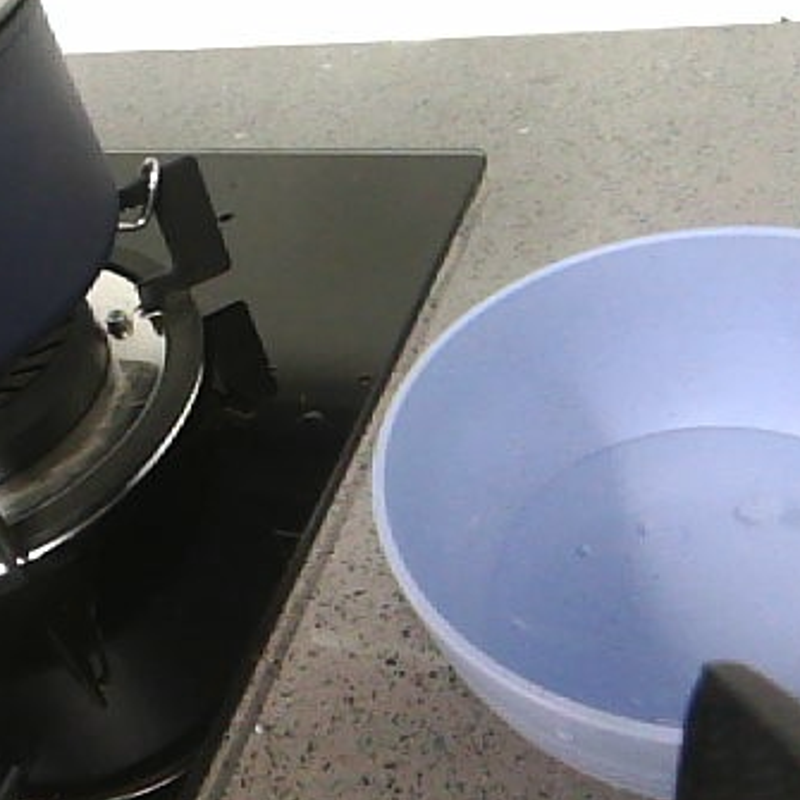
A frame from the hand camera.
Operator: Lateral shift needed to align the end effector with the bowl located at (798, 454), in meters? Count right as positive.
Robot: 0.12
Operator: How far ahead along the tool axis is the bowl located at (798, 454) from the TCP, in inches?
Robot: 7
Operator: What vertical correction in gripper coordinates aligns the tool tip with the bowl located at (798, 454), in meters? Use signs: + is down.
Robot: 0.04
